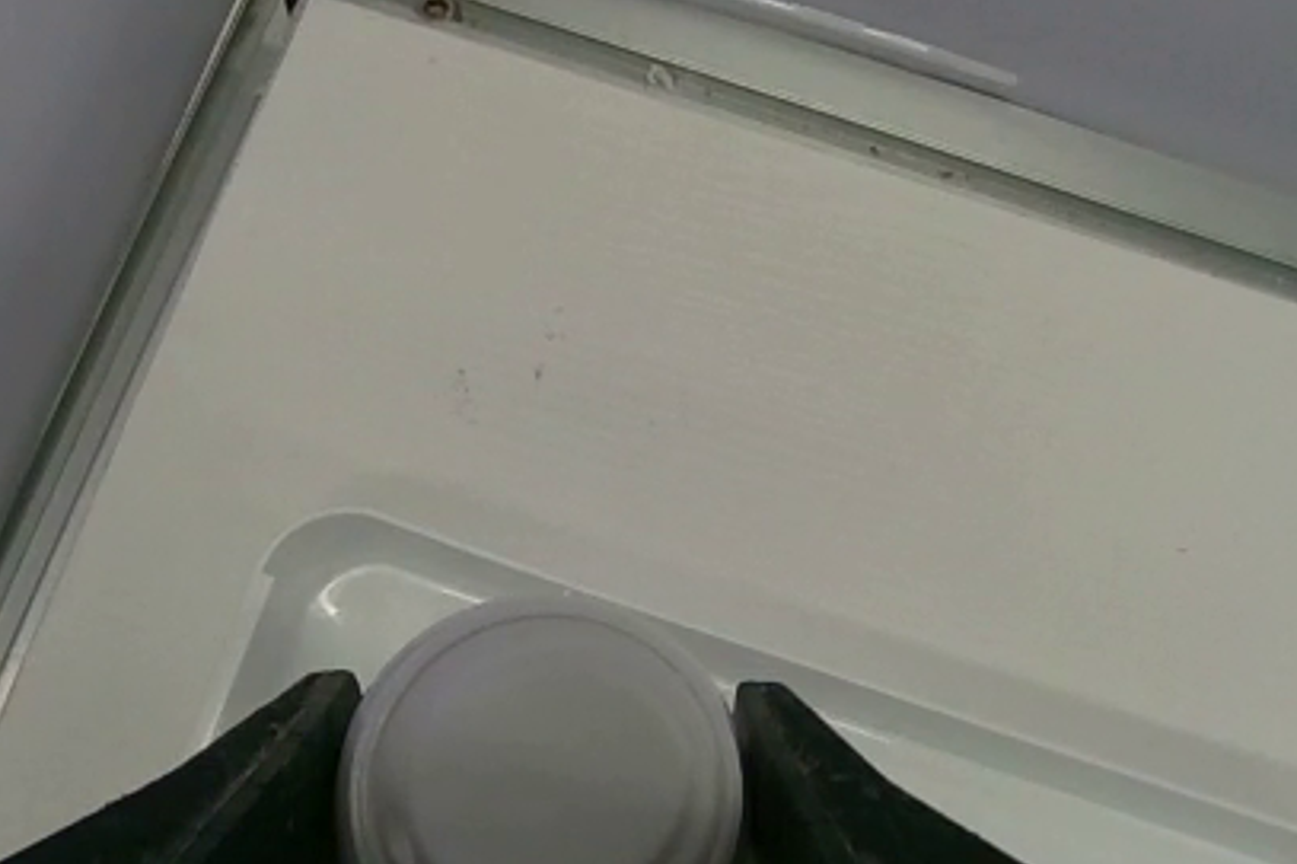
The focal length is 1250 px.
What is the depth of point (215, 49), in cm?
33.7
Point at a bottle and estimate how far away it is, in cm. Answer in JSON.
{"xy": [540, 795], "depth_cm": 11.4}
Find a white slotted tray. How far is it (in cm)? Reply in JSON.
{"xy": [329, 565], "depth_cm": 28.3}
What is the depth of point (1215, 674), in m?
0.290
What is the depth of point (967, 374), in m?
0.305
